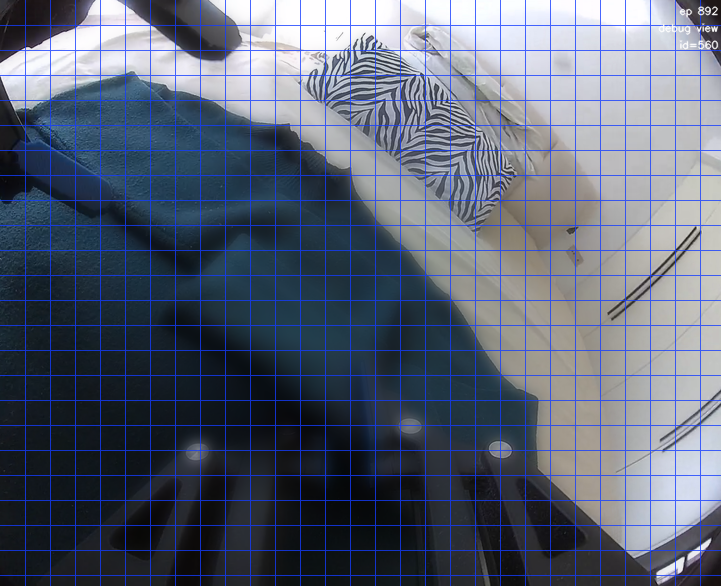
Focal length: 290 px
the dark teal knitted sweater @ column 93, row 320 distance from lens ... 90 mm
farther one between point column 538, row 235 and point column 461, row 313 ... point column 538, row 235
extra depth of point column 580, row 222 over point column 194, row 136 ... 1307 mm
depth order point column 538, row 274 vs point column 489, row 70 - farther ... point column 489, row 70
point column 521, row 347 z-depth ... 393 mm
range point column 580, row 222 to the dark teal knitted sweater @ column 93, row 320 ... 2184 mm
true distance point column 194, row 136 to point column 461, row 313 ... 312 mm
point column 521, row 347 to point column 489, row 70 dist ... 1570 mm
